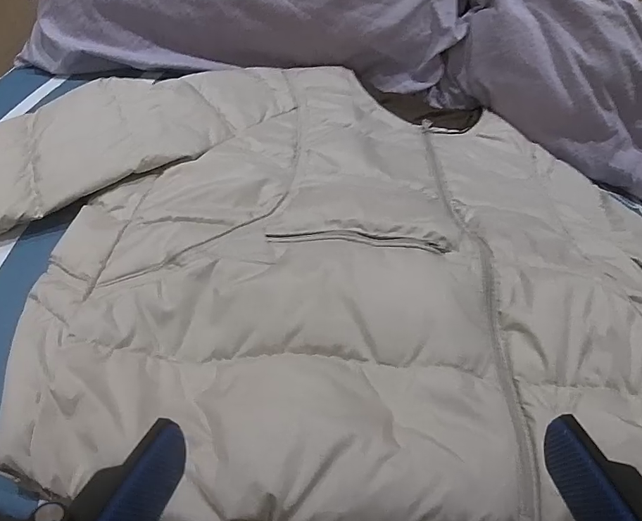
Estimate depth: the spot at 291,273. Spell it out.
Twenty-five centimetres
Can you tell me which is farther away, the spot at 636,338 or the spot at 358,52?
The spot at 358,52
How far back from the lens is the spot at 635,491? Spell it out.
Six centimetres
Looking at this photo, what's the depth of the spot at 567,58? Spell it out.
Forty-eight centimetres
